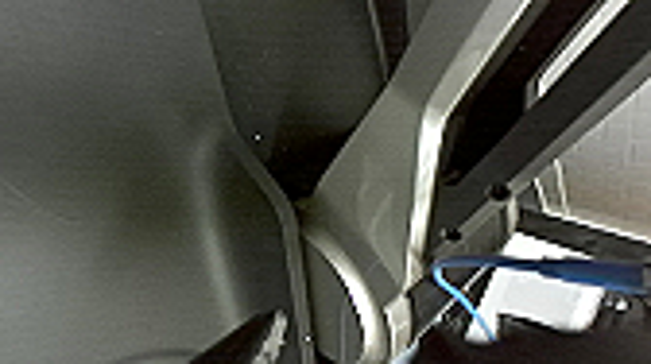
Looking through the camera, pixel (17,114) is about 152 mm away.
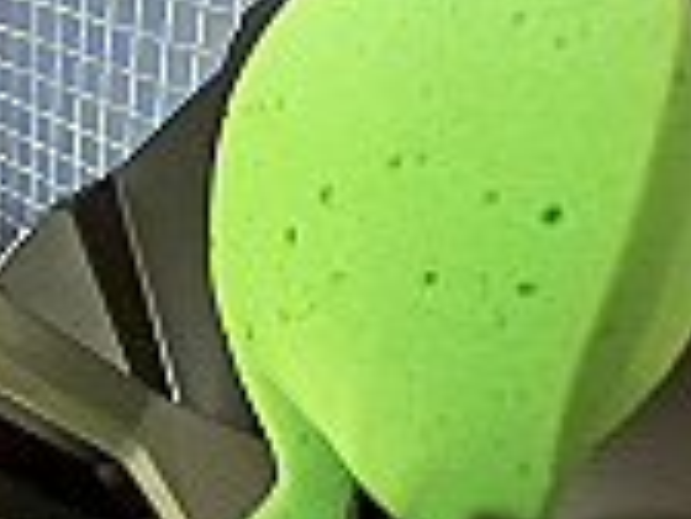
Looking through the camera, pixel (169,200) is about 403 mm away.
